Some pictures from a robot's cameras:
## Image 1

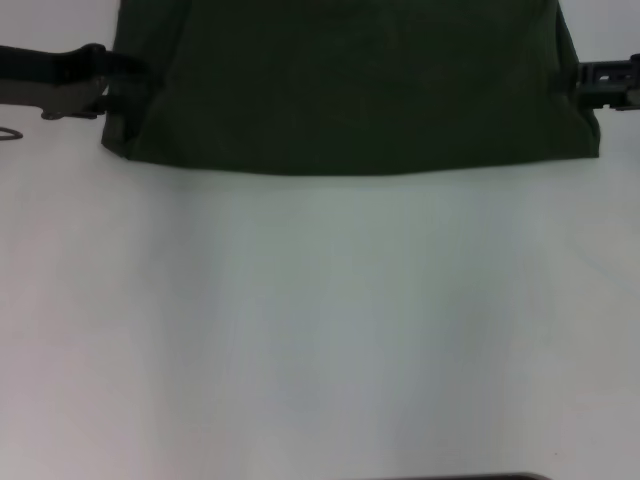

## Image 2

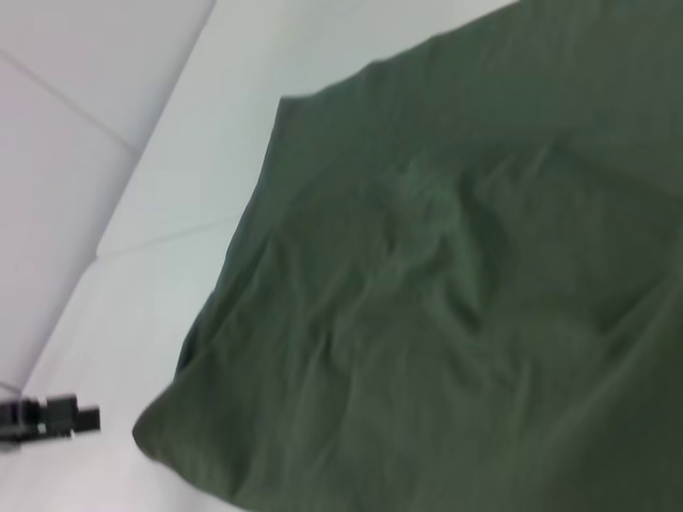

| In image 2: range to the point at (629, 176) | 37 cm. |
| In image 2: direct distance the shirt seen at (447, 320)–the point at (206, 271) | 34 cm. |
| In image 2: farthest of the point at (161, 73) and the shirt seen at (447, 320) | The point at (161, 73). |
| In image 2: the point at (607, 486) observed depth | 29 cm. |
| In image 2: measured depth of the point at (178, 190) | 84 cm. |
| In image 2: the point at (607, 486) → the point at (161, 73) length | 98 cm. |
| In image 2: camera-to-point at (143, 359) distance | 67 cm. |
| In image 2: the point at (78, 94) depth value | 98 cm. |
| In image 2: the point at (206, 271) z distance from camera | 67 cm. |
